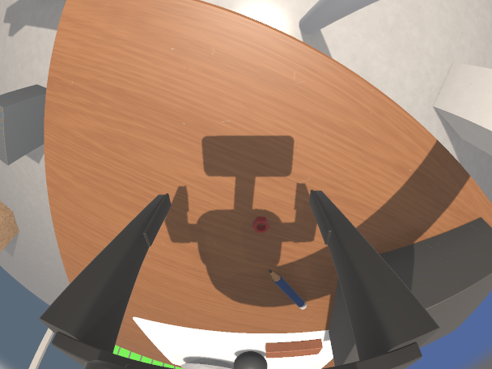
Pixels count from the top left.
the ball near (250,361) horizontal offset from tool tip	right by 8 millimetres
the pen near (287,290) forward offset from the jaw tips along the approach axis	32 millimetres
the box near (435,281) offset left or right of the jaws	right by 197 millimetres
